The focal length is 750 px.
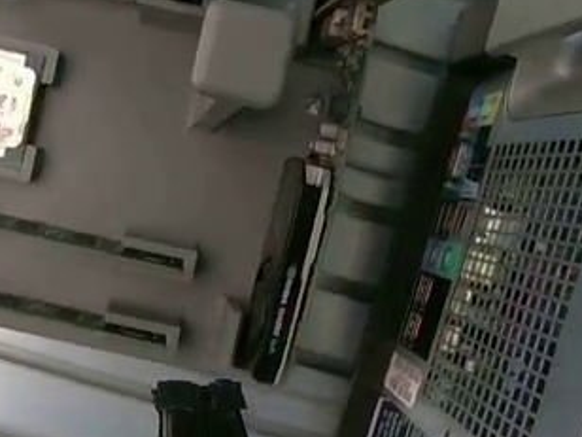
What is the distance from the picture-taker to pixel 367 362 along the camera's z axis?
14.77 inches

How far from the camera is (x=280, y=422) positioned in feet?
1.26

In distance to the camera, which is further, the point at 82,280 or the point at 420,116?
the point at 420,116

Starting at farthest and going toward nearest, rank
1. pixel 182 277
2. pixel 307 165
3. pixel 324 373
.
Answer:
pixel 324 373 → pixel 182 277 → pixel 307 165

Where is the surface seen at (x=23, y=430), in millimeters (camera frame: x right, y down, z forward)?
(-134, 107, 362)

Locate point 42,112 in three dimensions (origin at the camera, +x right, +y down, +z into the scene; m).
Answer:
(-0.119, -0.051, 0.344)

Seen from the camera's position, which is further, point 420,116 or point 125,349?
point 420,116

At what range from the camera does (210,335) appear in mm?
364

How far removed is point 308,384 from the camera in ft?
1.26

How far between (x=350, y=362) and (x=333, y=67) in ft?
0.48

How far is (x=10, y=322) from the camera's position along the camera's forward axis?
13.74 inches

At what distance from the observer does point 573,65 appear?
0.965 feet

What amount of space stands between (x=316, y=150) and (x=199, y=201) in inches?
3.05

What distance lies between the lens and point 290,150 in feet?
1.21

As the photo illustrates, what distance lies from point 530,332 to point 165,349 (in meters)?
0.16

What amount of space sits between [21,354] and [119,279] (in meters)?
0.06

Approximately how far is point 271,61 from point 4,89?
0.16m

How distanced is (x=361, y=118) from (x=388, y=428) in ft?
0.50

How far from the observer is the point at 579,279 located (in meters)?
0.25

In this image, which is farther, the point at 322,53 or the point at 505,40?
the point at 322,53

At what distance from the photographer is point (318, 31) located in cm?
33.4

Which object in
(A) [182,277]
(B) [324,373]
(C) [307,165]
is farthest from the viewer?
(B) [324,373]

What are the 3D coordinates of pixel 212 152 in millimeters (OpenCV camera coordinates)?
(-39, -32, 361)
